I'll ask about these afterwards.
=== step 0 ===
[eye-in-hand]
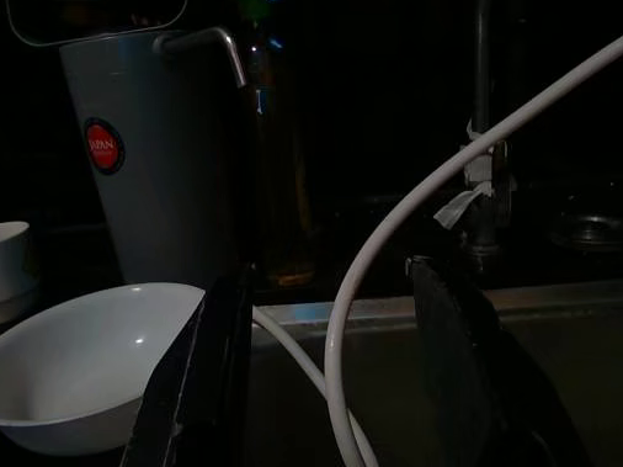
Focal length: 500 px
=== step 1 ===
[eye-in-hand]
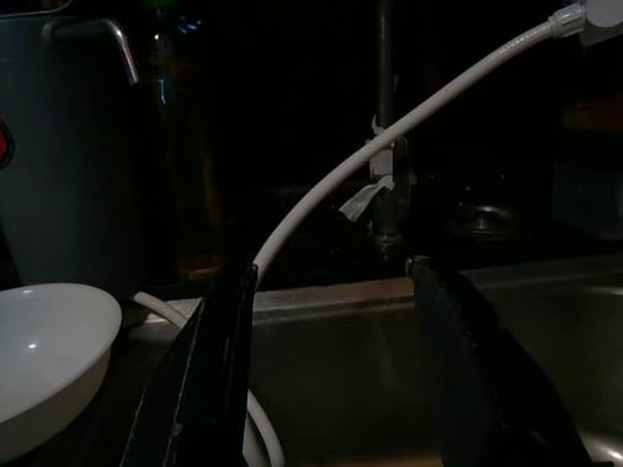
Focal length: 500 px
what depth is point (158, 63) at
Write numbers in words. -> seventeen inches
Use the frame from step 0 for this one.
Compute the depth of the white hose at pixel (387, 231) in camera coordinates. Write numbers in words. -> fifteen inches
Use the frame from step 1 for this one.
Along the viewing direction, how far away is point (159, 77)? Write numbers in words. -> seventeen inches
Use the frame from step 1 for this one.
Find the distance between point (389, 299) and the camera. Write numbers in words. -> twenty inches
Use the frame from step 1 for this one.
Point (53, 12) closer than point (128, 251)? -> yep
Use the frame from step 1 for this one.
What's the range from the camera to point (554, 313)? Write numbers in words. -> twenty inches
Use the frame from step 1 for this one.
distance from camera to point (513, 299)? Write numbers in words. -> twenty inches
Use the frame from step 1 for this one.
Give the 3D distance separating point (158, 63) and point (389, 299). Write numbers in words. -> twelve inches
